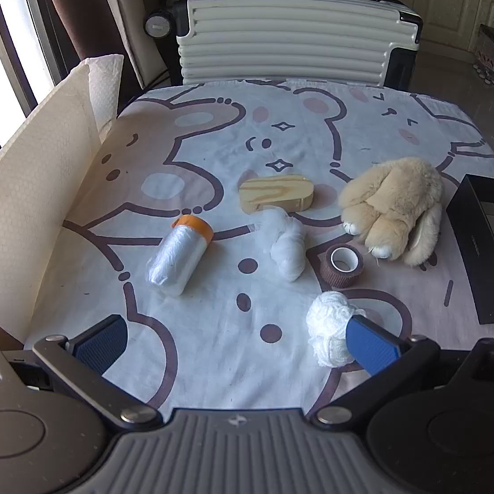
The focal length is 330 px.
[request] Which of these is tinier in real life, the brown tape roll or the white ribbed suitcase at (233,29)? Format: JSON
[reply] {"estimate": "brown tape roll"}
[request] In the picture, would the wooden oval block at (287,192) be moved right or left to get to the orange cap at (193,222)? Format: JSON
[reply] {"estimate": "left"}
[request] Horizontal direction for moving the brown tape roll to the orange cap at (193,222)? (left/right)
Format: JSON
[reply] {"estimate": "left"}
[request] If the robot picked up the white ribbed suitcase at (233,29), would it need to carry it left or right to reach the white yarn ball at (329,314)? Format: JSON
[reply] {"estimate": "right"}
[request] If the robot picked up the brown tape roll, which way would it have to carry it in the image to reach the white ribbed suitcase at (233,29), down or up? Format: JSON
[reply] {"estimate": "up"}
[request] Is the white ribbed suitcase at (233,29) supposed to come closer to the camera or go farther from the camera to get to the orange cap at (193,222)? Format: JSON
[reply] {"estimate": "closer"}
